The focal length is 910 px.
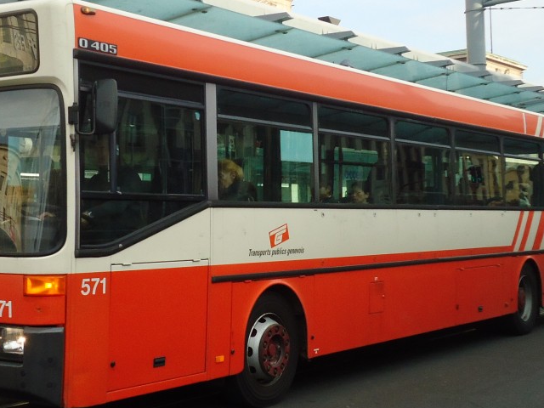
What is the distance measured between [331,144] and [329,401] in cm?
234

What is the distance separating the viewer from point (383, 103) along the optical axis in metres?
9.55

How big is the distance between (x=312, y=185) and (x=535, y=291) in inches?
235

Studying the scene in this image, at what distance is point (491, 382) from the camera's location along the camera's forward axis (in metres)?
9.10

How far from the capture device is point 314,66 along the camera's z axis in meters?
8.55

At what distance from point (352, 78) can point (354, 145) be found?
2.25ft

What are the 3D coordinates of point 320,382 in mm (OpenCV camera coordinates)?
(461, 1741, 9010)

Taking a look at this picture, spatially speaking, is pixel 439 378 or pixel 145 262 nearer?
pixel 145 262

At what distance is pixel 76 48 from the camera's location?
5.87 metres

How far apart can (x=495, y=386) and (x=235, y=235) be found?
10.5 feet

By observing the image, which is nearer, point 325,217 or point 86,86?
point 86,86

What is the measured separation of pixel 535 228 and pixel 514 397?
199 inches

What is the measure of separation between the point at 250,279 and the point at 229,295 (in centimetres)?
29

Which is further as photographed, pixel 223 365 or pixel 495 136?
pixel 495 136

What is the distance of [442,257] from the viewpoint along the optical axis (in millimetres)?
10513

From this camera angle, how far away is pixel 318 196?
8397mm

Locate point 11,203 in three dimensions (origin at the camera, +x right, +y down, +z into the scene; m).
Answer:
(-1.68, 0.00, 5.77)

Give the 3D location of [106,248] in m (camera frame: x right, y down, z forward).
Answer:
(-1.10, 0.30, 5.99)

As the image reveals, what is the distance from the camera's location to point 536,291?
13.1 meters

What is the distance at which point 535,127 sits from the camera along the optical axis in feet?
43.9

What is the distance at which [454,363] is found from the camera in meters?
10.3

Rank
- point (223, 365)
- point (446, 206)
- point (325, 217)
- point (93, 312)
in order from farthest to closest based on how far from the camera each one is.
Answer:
point (446, 206)
point (325, 217)
point (223, 365)
point (93, 312)

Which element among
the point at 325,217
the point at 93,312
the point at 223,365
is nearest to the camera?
the point at 93,312
